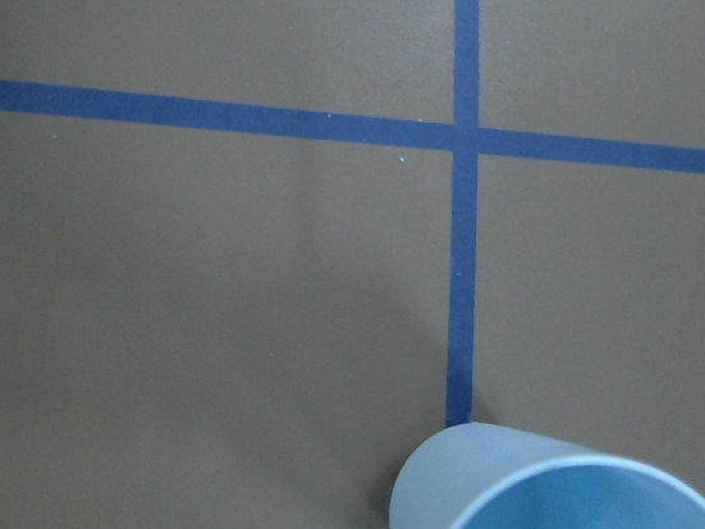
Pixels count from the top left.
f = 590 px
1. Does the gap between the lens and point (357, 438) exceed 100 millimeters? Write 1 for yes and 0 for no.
1
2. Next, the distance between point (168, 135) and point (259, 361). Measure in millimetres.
~82 millimeters
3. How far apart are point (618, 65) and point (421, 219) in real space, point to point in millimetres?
My estimate is 104 millimeters.
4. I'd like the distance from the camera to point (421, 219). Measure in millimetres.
Roughly 216 millimeters.
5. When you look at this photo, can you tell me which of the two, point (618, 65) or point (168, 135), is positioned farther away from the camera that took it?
That would be point (618, 65).
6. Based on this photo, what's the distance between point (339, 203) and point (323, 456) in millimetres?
Close to 88 millimeters.
